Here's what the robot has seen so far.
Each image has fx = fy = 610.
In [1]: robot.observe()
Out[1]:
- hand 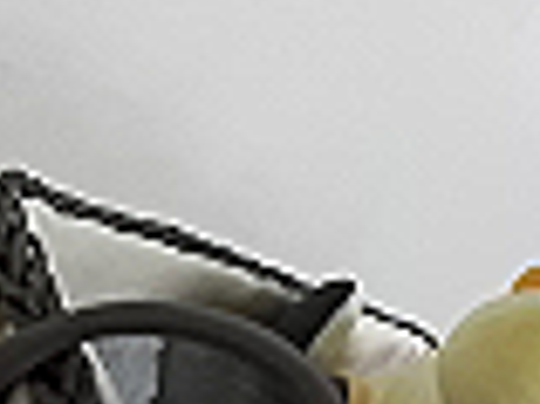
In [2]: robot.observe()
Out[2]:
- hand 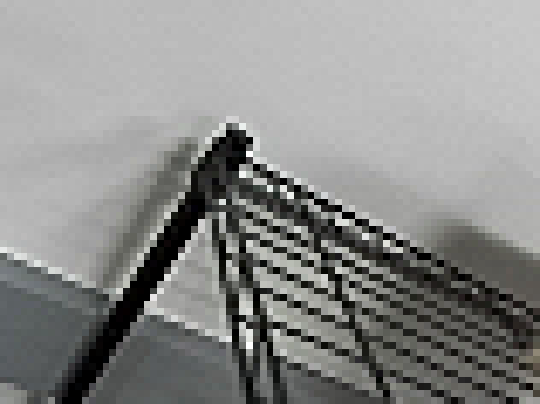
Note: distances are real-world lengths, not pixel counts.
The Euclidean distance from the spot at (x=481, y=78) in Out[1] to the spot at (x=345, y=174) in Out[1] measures 0.155 meters.
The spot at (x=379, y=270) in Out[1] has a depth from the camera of 0.728 meters.
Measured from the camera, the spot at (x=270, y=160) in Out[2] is 0.601 meters away.
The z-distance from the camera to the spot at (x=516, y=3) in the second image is 0.577 meters.
